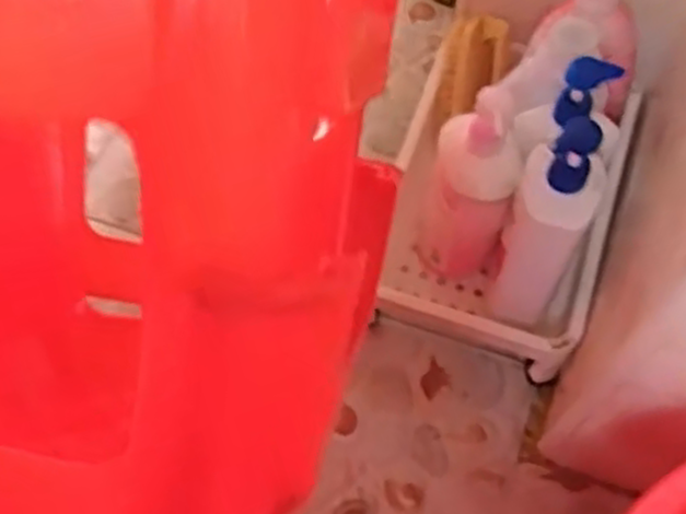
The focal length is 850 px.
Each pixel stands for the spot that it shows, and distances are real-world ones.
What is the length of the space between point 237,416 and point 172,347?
1.94 inches

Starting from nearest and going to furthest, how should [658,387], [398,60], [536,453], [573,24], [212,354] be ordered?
[212,354] → [658,387] → [573,24] → [536,453] → [398,60]

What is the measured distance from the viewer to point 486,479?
0.901m

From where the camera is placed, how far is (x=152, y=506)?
43.8cm

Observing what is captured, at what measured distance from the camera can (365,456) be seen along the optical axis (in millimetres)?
905

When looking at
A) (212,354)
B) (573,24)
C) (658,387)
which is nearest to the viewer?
(212,354)

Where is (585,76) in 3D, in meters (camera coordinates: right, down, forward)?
(0.215, -0.160, 0.745)

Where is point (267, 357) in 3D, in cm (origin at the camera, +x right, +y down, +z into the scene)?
(-3.7, 4.9, 41.8)

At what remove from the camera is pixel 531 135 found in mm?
814

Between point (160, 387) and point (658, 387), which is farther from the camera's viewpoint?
point (658, 387)

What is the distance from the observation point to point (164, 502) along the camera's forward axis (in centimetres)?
43.7

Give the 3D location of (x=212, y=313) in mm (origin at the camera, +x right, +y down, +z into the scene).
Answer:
(-62, 27, 405)

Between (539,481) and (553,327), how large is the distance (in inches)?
6.50

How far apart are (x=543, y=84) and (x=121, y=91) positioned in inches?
18.87

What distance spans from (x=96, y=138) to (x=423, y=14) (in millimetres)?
487

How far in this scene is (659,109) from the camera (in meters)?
0.990

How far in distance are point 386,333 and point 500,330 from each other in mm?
153

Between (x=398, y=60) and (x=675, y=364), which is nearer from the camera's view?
(x=675, y=364)

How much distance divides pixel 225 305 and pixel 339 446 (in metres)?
0.538

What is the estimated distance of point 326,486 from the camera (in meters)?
0.890

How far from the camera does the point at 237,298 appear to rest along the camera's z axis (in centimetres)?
40.6

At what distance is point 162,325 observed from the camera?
40.4cm

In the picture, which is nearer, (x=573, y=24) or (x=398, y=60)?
(x=573, y=24)
